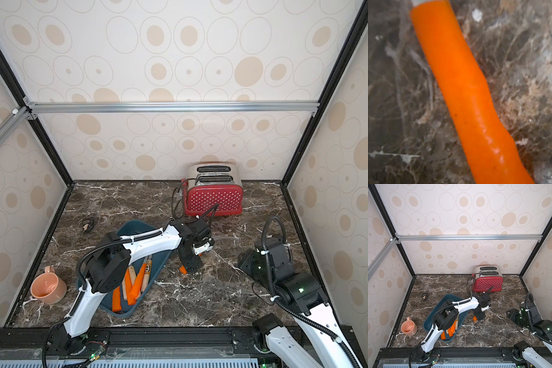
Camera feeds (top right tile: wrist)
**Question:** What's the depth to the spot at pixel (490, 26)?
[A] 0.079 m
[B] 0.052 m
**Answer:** A

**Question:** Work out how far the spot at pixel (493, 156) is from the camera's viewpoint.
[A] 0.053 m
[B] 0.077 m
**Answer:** B

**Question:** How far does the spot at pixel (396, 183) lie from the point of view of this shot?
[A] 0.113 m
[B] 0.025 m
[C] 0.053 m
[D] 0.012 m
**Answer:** A

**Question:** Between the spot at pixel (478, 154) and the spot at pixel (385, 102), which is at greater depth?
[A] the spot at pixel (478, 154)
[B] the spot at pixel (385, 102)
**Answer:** B

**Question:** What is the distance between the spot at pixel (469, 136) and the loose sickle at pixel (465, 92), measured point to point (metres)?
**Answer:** 0.017 m

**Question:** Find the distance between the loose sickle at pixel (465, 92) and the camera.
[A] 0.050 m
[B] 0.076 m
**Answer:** B

